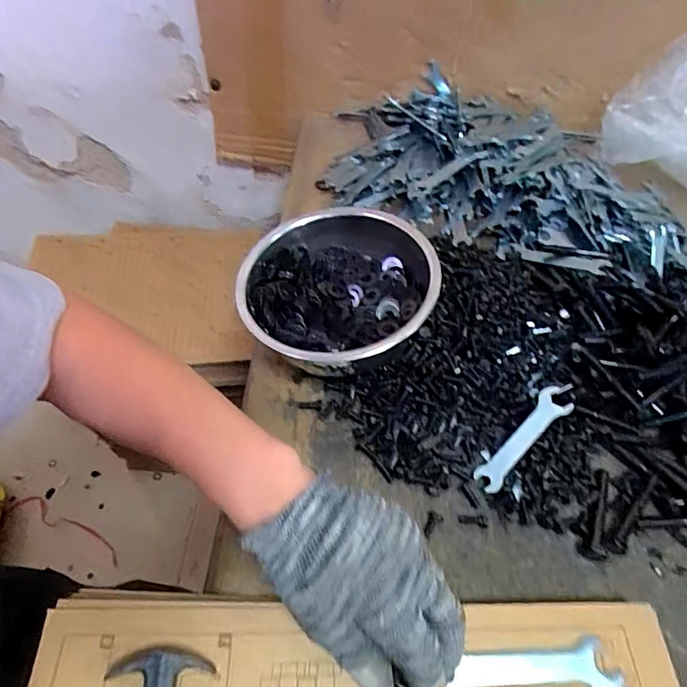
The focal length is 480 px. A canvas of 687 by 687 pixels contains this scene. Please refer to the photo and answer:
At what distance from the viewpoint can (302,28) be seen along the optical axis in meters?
0.688

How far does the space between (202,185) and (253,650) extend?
76.1cm

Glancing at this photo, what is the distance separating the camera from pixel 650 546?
1.191 ft

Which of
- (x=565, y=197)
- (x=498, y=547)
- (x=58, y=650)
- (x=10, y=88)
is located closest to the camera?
(x=58, y=650)

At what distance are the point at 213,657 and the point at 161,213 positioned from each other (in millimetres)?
807

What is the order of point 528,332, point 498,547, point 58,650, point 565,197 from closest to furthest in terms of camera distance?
point 58,650, point 498,547, point 528,332, point 565,197

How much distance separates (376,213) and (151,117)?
0.505 meters

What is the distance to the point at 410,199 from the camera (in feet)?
1.976

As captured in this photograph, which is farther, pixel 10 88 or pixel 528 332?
pixel 10 88

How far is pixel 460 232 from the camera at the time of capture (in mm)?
580

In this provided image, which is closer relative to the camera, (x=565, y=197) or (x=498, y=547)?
(x=498, y=547)

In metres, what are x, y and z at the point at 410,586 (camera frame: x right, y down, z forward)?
(0.033, 0.120, 0.237)

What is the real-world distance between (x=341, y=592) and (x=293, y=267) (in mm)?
291

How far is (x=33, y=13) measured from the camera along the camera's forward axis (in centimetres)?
64.8

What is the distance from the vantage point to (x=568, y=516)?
36.9cm

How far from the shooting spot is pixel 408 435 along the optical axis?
390 mm

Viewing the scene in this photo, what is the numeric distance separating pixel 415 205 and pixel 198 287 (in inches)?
14.54

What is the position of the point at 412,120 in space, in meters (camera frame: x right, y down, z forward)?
(0.095, -0.306, 0.657)

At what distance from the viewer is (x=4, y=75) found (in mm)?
725

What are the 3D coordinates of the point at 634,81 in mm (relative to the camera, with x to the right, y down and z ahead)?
(409, -368, 673)

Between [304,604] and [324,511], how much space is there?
47mm

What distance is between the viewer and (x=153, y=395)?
0.984 ft

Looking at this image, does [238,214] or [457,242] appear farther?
[238,214]
